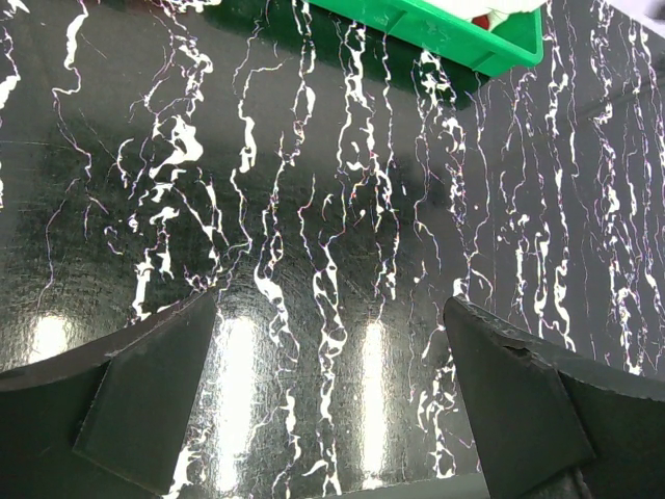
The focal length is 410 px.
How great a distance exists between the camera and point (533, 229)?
51.2 centimetres

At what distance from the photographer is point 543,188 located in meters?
0.53

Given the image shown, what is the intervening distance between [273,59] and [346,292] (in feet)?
0.76

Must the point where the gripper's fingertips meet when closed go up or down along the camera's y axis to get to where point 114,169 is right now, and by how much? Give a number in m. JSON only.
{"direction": "up", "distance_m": 0.083}

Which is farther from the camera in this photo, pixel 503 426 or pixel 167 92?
pixel 167 92

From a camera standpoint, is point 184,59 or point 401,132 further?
point 401,132

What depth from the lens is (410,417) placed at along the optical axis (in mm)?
395

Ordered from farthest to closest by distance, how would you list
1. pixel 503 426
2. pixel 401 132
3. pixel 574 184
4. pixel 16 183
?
1. pixel 574 184
2. pixel 401 132
3. pixel 16 183
4. pixel 503 426

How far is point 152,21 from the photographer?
0.34 meters

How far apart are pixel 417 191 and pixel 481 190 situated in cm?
9.7

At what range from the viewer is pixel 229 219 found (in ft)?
1.12

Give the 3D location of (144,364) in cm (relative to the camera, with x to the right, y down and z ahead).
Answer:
(-4.5, 2.6, 9.6)

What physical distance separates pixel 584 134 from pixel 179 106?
0.56m

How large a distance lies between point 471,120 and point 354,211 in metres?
0.21

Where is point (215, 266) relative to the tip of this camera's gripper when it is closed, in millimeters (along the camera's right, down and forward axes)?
(-95, -8, 183)

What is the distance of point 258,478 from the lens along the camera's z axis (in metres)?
0.32

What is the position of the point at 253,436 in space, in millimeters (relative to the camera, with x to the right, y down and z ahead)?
(-66, 148, 327)

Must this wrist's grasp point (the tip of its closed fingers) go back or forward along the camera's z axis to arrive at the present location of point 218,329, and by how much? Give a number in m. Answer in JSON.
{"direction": "forward", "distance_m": 0.177}

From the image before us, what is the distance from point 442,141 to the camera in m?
0.46

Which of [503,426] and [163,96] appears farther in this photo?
[163,96]

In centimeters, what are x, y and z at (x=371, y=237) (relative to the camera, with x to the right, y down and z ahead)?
(3.7, -1.6, 40.3)

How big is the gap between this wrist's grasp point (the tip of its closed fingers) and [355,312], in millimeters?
239

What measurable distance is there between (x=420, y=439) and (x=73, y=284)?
0.33 metres

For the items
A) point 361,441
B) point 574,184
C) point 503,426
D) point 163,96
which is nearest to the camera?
point 503,426

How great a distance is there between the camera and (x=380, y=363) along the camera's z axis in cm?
38.8

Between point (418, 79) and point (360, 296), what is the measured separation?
0.26 m

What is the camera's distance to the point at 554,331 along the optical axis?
1.650ft
